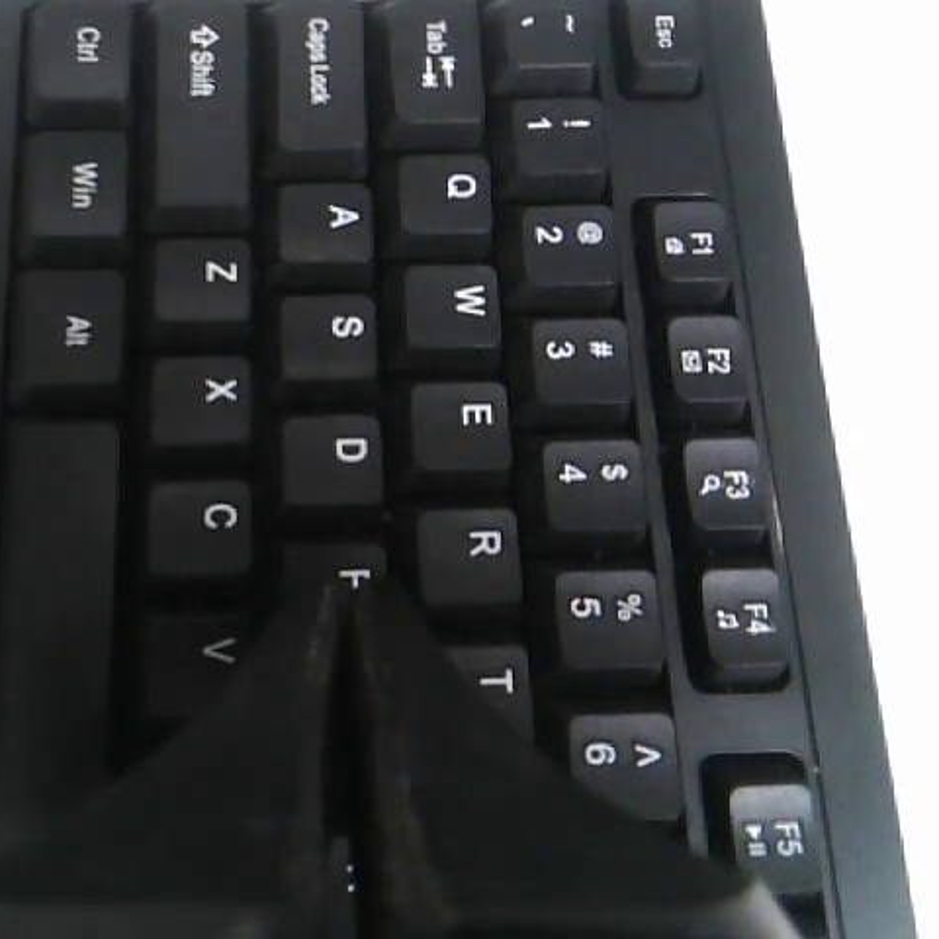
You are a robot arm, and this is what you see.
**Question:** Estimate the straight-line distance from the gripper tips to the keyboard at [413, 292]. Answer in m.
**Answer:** It measures 0.062 m.

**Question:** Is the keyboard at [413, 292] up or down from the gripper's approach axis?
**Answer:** Go up.

